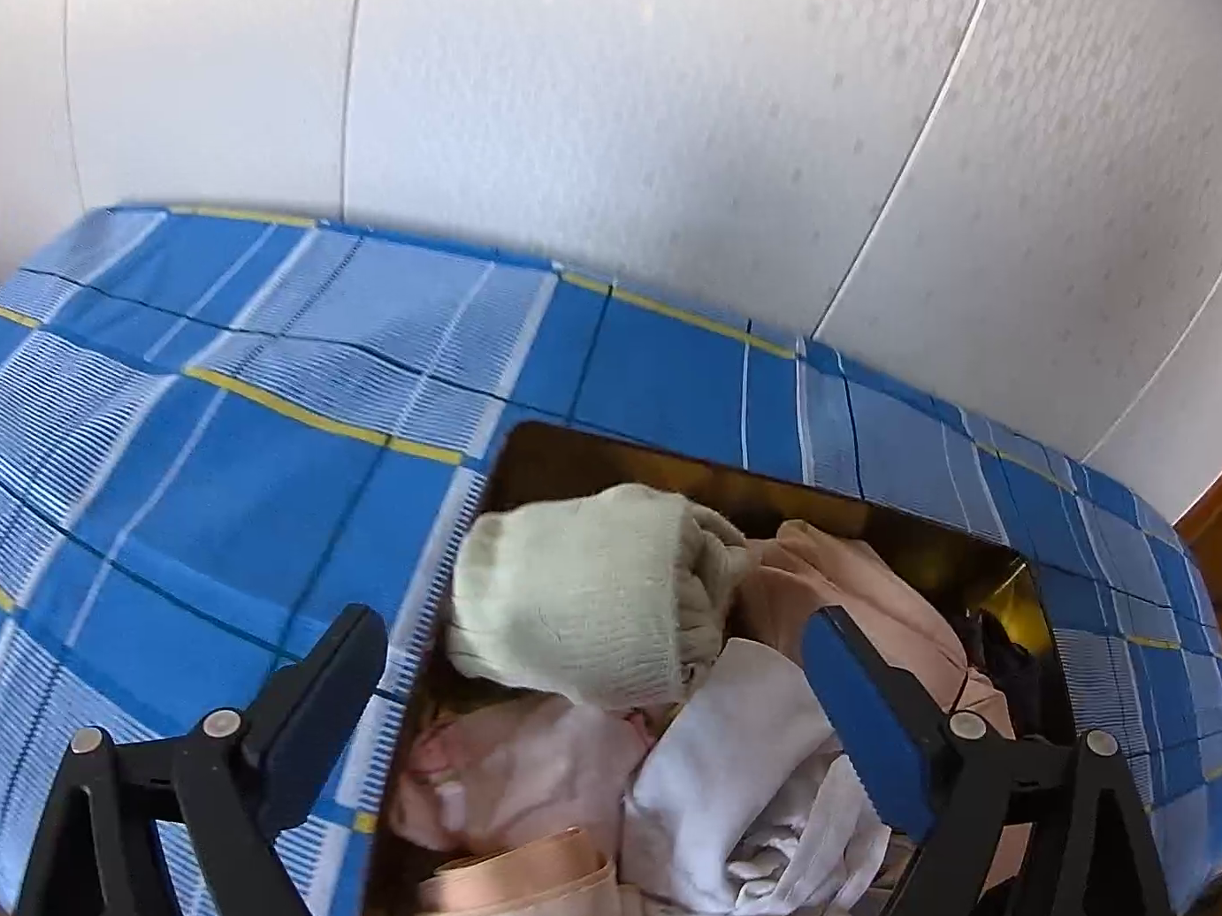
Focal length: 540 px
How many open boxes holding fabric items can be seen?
Just one
I want to know how far the dark open box at [562, 456] is from the pale green knit hat at [589, 598]. (Unit: inches) Answer in JSON.
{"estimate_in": 3.9}
Say which is more distant from the camera: the blue checked cloth at [156, 412] or the pale green knit hat at [589, 598]. Answer in JSON.
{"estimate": "blue checked cloth"}
how wide would u say the pale green knit hat at [589, 598] is
(Unit: inches) Answer in JSON.
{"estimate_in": 3.3}
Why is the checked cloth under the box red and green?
The checked cloth is actually mainly blue and white, with thin yellow and dark lines.
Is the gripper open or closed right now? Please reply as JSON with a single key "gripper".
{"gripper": "open"}
